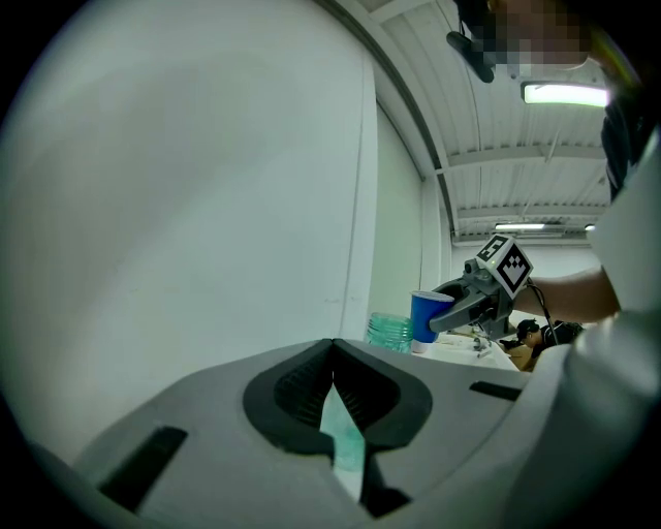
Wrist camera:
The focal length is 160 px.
the jar at 388,330 z distance from camera:
17.4 centimeters
farther target (the cup at 427,315, the spot at pixel 195,313):
the cup at 427,315
the spot at pixel 425,162 depth from viewpoint:
157.7 centimeters
depth to the spot at pixel 218,150:
13.9 centimeters
depth of the spot at pixel 422,204:
181.3 centimeters
the spot at pixel 446,267 compared to the spot at pixel 244,303, nearer:
the spot at pixel 244,303
